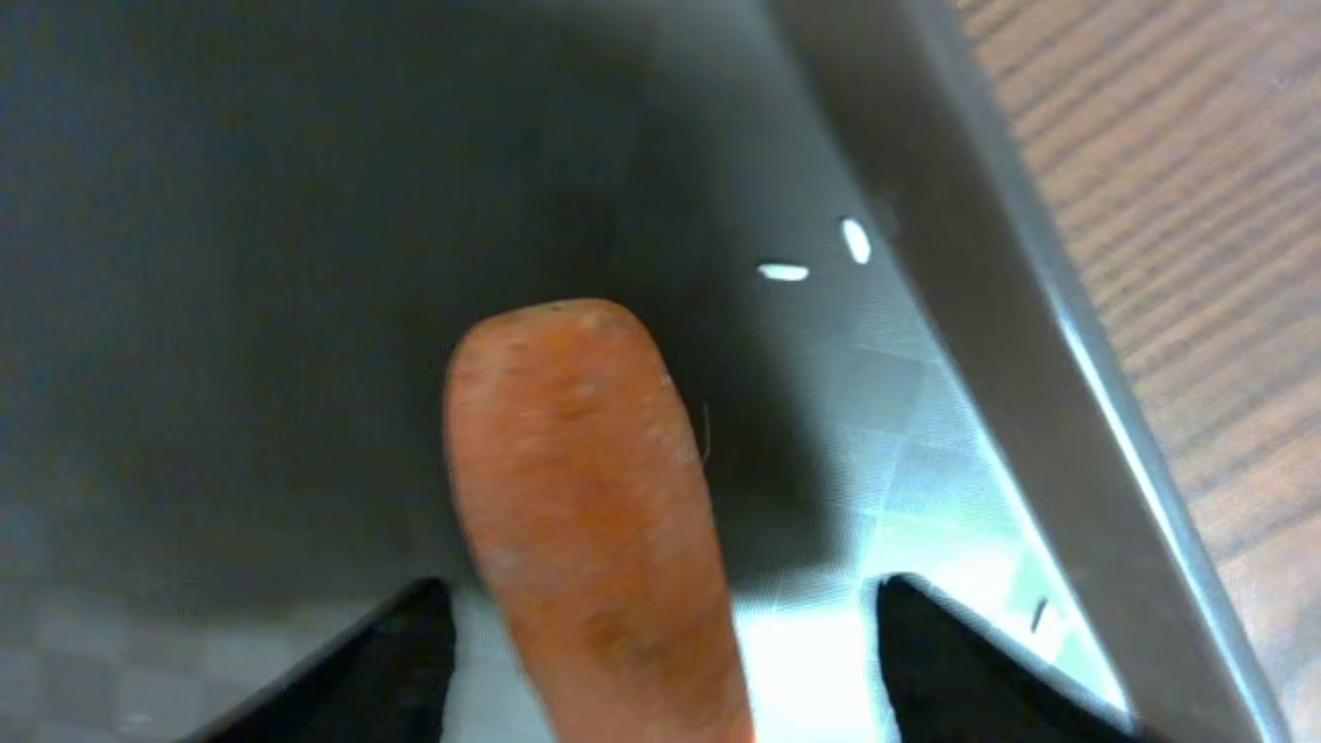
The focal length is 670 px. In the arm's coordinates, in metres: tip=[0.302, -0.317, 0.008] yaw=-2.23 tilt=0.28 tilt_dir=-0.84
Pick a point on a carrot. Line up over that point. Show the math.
Carrot: at (574, 463)
Going straight down, the gripper lands at: (659, 610)
Error right in the image ≈ -0.011 m
Error up in the image ≈ 0.026 m
Image right, in the arm's axes = (cos(yaw), sin(yaw)) = (cos(-2.23), sin(-2.23)) = (-0.612, -0.790)
Image up, in the arm's axes = (-sin(yaw), cos(yaw)) = (0.790, -0.612)
Move = error right × image right + error up × image up = -0.011 × (-0.612, -0.790) + 0.026 × (0.790, -0.612) = (0.027, -0.007) m
Goal = tip + move = (0.302, -0.317) + (0.027, -0.007) = (0.329, -0.324) m
Length of the move = √(0.027² + (-0.007)²) = 0.028 m
Lined up before the move (within 0.02 m)? 0.028 ≥ 0.02, so no
